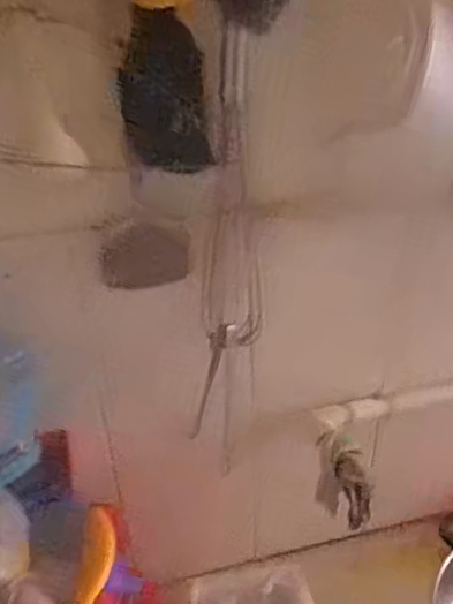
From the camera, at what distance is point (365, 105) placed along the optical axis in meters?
0.724

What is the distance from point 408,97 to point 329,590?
74.4 cm

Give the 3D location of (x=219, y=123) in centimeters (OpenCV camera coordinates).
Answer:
(-0.5, -17.5, 70.7)

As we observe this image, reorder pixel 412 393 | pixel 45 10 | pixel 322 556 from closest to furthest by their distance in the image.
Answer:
pixel 45 10 < pixel 412 393 < pixel 322 556

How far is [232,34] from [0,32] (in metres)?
0.208

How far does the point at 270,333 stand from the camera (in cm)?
89.9

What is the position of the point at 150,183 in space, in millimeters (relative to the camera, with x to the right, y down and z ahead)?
(-79, -119, 728)

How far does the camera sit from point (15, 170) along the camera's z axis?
2.275 ft

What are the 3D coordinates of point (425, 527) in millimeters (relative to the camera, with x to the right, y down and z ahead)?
(324, 364, 976)

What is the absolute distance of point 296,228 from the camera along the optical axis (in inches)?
31.71

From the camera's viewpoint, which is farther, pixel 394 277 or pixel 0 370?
pixel 394 277

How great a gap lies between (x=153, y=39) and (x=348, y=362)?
0.493 metres

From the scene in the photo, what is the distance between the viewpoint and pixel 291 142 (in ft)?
2.414

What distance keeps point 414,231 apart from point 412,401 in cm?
25.7

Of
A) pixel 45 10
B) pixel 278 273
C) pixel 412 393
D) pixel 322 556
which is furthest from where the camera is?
pixel 322 556

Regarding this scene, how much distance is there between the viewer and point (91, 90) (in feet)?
2.230

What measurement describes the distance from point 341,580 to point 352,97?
0.724 m

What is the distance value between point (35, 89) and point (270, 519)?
2.342 ft

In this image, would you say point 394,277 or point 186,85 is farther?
point 394,277

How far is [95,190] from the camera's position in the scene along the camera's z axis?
72.4 centimetres

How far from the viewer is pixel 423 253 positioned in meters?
0.834

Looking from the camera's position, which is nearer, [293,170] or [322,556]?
[293,170]

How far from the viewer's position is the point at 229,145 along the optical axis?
71.8 centimetres
